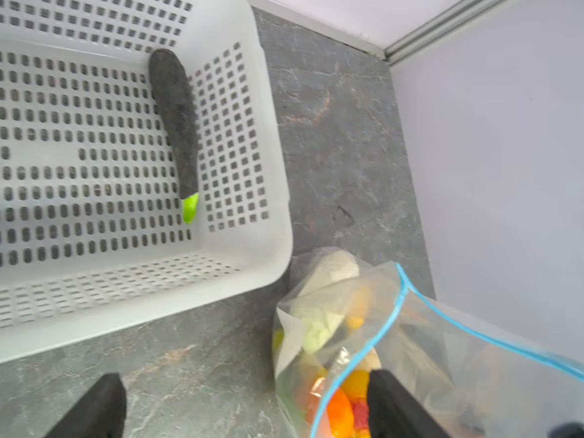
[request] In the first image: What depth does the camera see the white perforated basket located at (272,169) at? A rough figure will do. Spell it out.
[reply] thirty centimetres
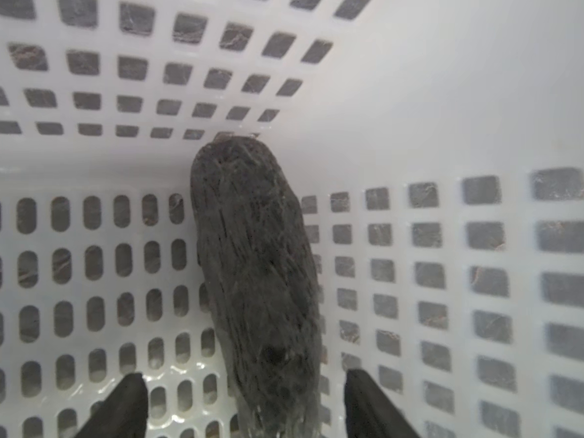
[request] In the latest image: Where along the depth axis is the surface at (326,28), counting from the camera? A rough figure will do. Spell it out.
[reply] seven centimetres
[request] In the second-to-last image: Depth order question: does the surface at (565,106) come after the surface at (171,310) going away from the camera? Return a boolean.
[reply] true
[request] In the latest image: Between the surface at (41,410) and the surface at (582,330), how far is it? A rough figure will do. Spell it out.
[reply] thirteen centimetres
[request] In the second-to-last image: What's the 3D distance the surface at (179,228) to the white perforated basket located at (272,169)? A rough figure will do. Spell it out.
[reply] eleven centimetres
